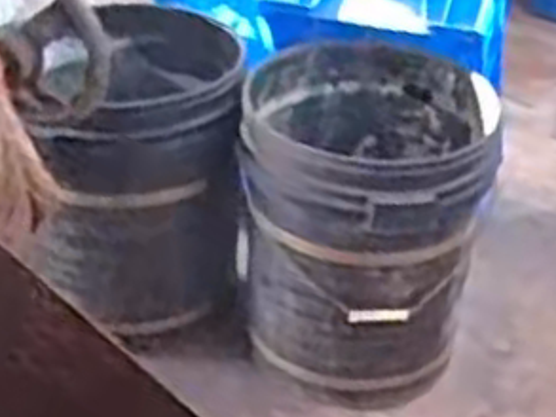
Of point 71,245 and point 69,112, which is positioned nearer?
point 69,112

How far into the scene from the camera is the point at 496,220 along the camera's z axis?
2.35 meters

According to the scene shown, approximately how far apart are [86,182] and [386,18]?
0.51 m

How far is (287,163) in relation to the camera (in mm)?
1646

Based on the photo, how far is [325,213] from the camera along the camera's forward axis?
166.1 centimetres

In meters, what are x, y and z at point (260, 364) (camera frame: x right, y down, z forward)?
(-0.025, 0.236, 1.887)

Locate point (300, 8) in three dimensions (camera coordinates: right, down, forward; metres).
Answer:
(0.036, -0.312, 1.939)

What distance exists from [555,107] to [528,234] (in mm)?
539

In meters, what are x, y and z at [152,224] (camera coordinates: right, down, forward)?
(-0.185, 0.024, 1.868)

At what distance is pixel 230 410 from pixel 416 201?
42.1 cm

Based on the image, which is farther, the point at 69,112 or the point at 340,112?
the point at 340,112

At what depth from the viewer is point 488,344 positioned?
6.572 ft

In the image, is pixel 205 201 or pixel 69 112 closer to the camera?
pixel 69 112

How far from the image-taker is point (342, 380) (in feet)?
6.06

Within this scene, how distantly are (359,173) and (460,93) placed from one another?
35.5cm

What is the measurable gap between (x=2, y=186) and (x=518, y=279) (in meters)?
1.64

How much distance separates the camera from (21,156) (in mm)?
722

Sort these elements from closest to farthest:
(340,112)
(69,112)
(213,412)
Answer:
1. (69,112)
2. (213,412)
3. (340,112)

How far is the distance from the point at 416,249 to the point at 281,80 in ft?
1.45

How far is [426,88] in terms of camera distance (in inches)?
75.76

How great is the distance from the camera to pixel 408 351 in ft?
5.89

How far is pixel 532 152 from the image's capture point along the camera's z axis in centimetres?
257.5

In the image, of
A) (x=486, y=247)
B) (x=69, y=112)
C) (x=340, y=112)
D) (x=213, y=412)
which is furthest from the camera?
(x=486, y=247)
